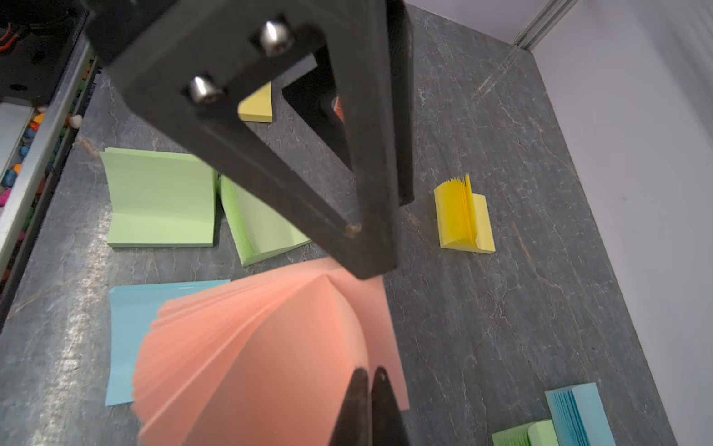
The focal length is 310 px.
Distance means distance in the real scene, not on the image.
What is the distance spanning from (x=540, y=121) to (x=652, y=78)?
6.36 inches

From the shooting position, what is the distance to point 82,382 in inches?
8.92

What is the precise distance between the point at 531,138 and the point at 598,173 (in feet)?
0.415

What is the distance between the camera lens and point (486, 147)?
18.81 inches

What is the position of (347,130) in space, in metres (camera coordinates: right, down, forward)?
(-0.002, -0.019, 0.067)

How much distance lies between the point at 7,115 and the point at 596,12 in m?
0.851

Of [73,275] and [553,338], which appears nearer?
[73,275]

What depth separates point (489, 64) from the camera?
1.869 feet

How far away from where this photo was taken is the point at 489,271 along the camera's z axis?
38.9 cm

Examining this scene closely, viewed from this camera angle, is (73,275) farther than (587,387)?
No

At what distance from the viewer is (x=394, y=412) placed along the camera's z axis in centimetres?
7.6

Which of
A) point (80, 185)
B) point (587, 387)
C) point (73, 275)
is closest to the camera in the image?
point (73, 275)

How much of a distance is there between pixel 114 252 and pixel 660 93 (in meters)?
0.734

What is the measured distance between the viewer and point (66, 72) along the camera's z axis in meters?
0.295

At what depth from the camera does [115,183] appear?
0.254 m

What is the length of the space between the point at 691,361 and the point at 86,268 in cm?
68.2

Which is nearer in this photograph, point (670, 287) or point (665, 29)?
point (670, 287)

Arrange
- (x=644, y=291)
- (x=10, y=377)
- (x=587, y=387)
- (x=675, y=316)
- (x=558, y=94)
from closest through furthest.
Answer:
1. (x=10, y=377)
2. (x=587, y=387)
3. (x=675, y=316)
4. (x=644, y=291)
5. (x=558, y=94)

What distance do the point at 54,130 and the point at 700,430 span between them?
77.0cm

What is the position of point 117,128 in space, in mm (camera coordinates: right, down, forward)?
(-228, -85, 297)

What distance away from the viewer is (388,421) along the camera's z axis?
7.2 cm

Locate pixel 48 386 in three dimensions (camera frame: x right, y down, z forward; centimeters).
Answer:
(-21.1, 10.5, 22.0)

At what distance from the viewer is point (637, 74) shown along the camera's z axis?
1.589 feet
